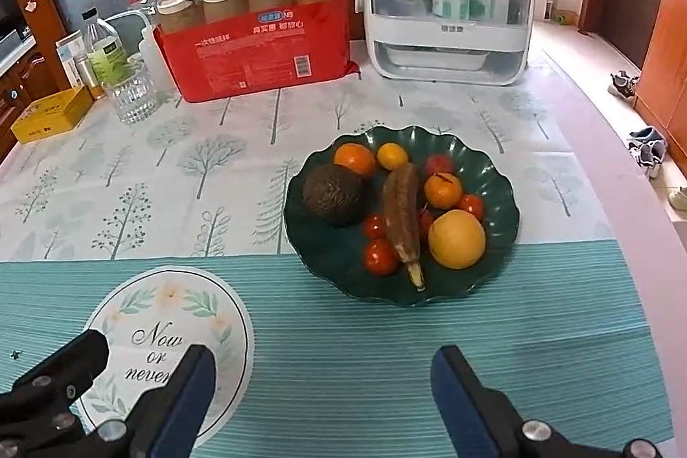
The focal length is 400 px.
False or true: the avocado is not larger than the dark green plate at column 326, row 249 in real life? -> True
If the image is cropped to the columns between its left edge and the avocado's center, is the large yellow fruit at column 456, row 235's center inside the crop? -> No
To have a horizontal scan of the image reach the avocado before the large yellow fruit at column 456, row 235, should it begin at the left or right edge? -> Left
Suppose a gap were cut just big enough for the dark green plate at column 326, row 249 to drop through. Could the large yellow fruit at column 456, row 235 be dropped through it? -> Yes
